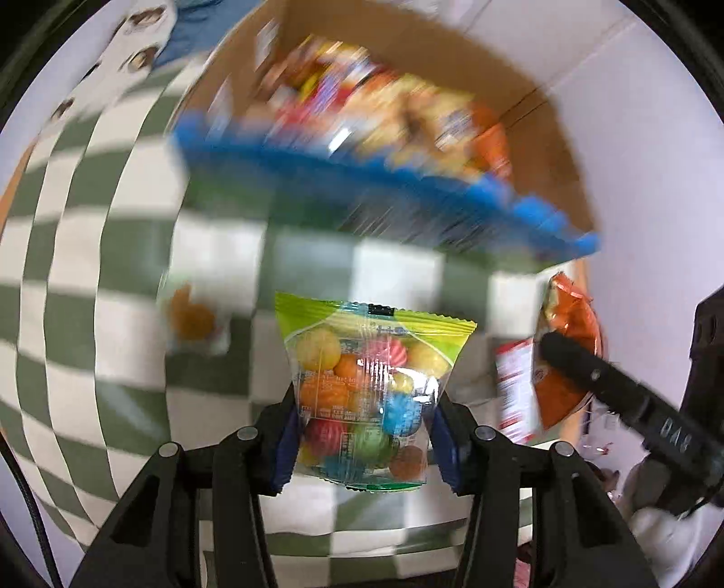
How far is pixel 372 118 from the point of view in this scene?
19.2 centimetres

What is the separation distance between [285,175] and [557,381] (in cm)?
19.9

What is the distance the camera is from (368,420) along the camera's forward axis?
9.2 cm

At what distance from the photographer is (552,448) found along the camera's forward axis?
0.064 m

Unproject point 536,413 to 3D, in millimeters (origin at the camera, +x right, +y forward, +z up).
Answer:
(203, 267, -129)

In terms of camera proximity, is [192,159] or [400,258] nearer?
[192,159]

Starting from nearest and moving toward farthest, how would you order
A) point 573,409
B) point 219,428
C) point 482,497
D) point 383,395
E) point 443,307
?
point 482,497 < point 383,395 < point 573,409 < point 219,428 < point 443,307

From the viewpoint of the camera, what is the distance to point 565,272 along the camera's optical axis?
0.290 meters

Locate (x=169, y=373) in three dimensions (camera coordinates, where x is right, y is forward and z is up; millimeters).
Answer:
(-149, 168, -52)

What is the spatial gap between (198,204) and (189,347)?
10.4cm

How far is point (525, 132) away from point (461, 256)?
0.711 feet

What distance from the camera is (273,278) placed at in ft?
0.623

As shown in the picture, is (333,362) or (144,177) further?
(144,177)

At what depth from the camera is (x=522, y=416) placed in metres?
0.261

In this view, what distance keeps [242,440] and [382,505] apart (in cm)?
21.4

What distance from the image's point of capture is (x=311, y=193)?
0.487 feet

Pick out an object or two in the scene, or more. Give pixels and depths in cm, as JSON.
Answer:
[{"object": "candy bag", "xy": [366, 389], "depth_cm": 9.2}]

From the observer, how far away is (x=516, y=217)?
15.0 centimetres
